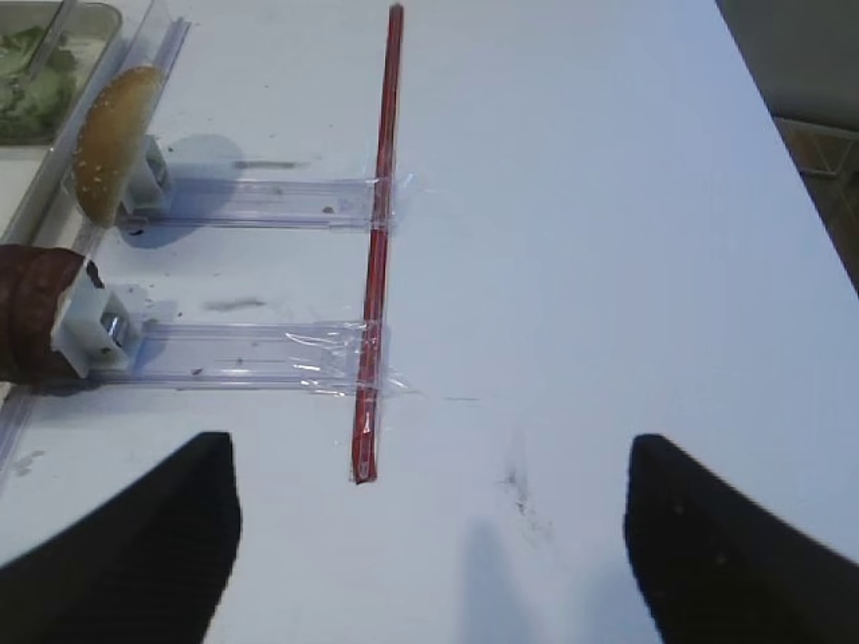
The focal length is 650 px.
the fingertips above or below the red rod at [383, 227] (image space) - below
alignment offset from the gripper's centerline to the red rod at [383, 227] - left 2.8 centimetres and down 2.9 centimetres
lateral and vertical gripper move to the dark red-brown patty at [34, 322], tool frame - left 17.0 centimetres and down 3.8 centimetres
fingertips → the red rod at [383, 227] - 28.6 centimetres
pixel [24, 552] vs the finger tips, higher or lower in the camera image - lower
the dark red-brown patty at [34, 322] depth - 28.4 centimetres
